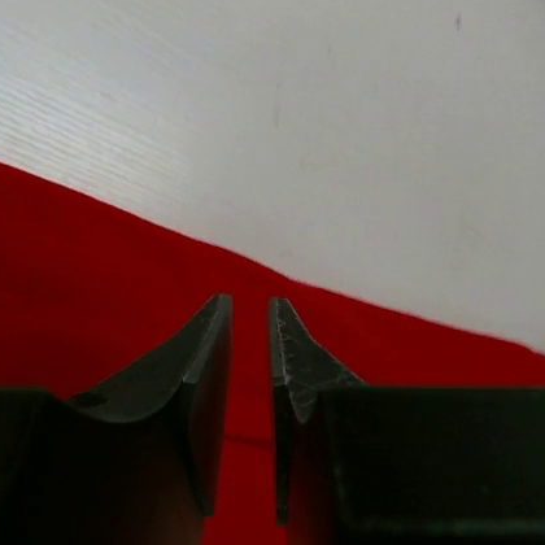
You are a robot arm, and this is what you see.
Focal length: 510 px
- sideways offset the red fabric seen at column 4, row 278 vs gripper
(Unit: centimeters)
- left by 10.1 centimeters
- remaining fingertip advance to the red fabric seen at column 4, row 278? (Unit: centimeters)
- 3.9 centimeters
